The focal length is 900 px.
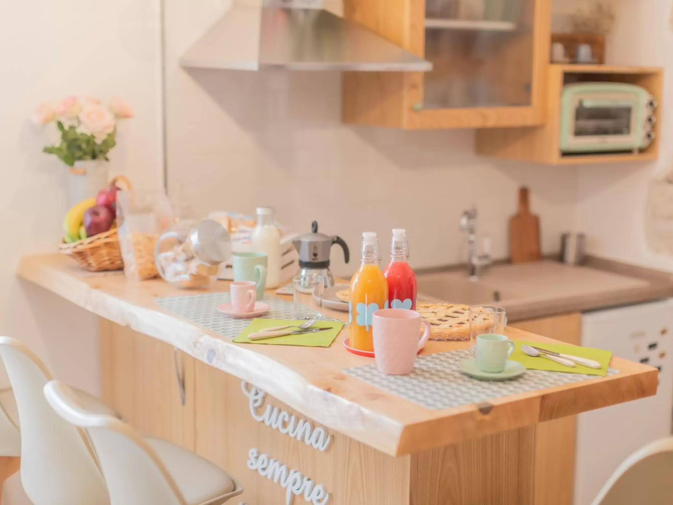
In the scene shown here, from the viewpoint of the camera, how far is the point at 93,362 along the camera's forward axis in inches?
119

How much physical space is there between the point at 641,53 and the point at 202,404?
2.28 metres

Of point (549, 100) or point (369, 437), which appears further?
point (549, 100)

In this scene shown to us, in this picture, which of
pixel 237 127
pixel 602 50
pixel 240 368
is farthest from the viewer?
pixel 602 50

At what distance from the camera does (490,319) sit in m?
1.88

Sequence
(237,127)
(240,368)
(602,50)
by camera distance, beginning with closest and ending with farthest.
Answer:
(240,368) < (237,127) < (602,50)

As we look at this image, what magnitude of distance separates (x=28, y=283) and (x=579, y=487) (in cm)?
202

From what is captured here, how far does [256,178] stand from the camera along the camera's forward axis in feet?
10.4

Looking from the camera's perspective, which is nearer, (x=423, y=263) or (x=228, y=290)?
(x=228, y=290)

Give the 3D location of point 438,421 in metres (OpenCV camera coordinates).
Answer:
(0.17, 0.28, 1.50)

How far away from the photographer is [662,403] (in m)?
3.44

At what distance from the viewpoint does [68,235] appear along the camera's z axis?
2.63m

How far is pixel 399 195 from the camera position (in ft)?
11.4

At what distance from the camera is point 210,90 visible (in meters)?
3.05

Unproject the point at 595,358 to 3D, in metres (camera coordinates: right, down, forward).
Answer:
(0.52, 0.21, 1.81)

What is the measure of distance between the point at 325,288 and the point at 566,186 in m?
1.94

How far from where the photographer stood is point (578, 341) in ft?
10.5

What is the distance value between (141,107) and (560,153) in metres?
1.53

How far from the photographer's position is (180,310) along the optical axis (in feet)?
7.18

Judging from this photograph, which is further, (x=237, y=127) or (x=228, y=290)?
(x=237, y=127)

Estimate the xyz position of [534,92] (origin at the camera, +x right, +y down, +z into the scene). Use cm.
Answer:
(72, -58, 328)

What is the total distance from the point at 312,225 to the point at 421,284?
0.89 m

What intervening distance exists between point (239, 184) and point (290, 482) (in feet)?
4.24
